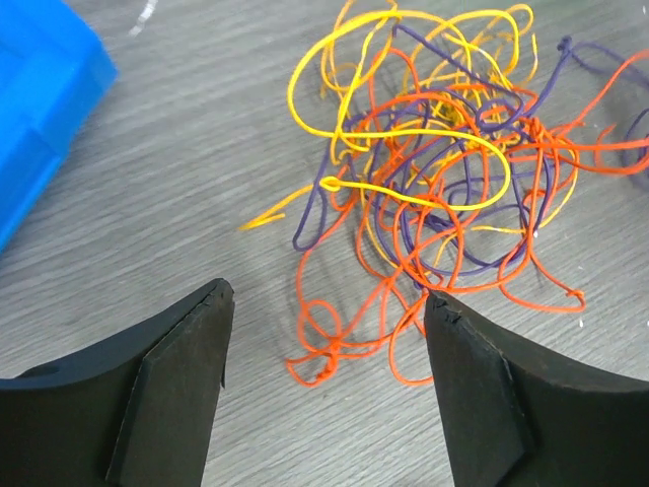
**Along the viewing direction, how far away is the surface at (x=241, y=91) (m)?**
0.226 metres.

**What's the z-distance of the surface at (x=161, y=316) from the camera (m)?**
0.111 metres.

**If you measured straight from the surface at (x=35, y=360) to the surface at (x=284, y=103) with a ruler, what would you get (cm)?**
17.0 centimetres.

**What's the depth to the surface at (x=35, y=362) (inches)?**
7.8 inches.

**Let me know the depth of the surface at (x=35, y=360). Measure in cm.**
19.9 centimetres.

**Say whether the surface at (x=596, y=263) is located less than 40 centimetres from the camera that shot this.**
Yes.

